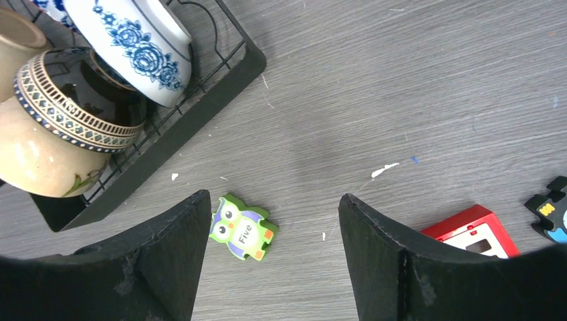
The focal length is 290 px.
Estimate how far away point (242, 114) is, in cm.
31.1
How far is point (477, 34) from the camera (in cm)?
24.4
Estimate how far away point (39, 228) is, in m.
0.414
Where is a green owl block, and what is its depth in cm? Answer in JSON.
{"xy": [241, 227], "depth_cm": 30.1}
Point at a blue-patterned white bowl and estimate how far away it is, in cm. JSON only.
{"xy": [59, 17], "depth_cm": 27.0}
